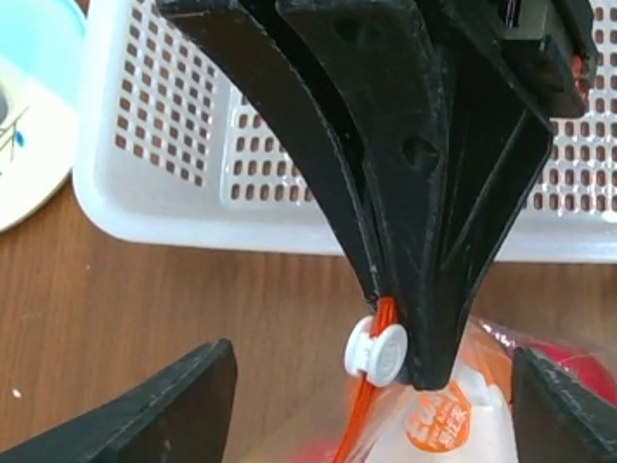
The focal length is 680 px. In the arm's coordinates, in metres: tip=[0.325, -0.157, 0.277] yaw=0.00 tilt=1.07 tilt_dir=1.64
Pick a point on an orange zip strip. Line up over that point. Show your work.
Orange zip strip: at (387, 309)
Going straight down, the gripper lands at: (380, 365)
Offset right in the image: about 0.002 m
Offset up in the image: about 0.014 m
Image right, in the arm's axes = (cos(yaw), sin(yaw)) = (cos(0.00), sin(0.00)) = (1.000, 0.000)
Image up, in the arm's axes = (-sin(yaw), cos(yaw)) = (0.000, 1.000)
Move = offset right * image right + offset up * image up = 0.002 * (1.000, 0.000) + 0.014 * (0.000, 1.000) = (0.002, 0.014) m
Target = tip + move = (0.325, -0.157) + (0.002, 0.014) = (0.327, -0.143) m
Distance to move = sqrt(0.002^2 + 0.014^2) = 0.014 m
Already lined up (within 0.02 m)? 0.014 < 0.02, so yes
